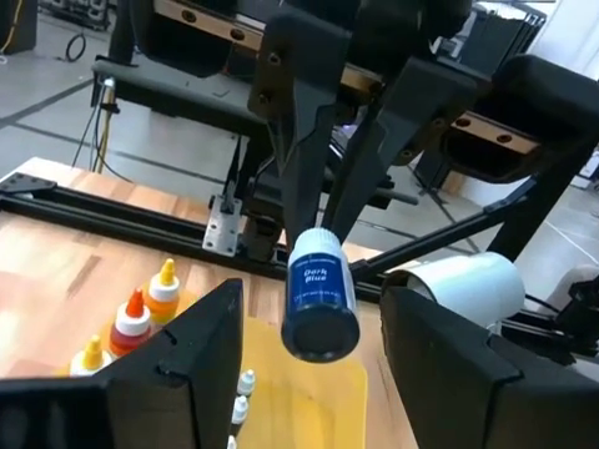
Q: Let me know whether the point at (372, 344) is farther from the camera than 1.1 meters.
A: No
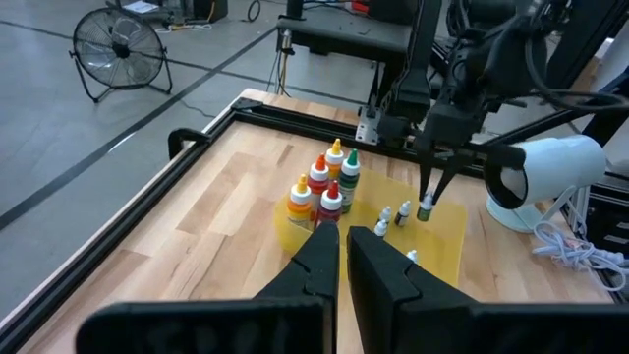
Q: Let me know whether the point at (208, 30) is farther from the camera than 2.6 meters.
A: Yes
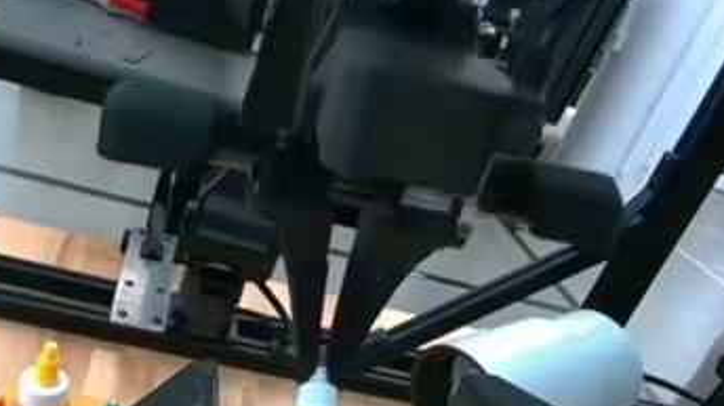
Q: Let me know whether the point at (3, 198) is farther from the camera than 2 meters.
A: Yes
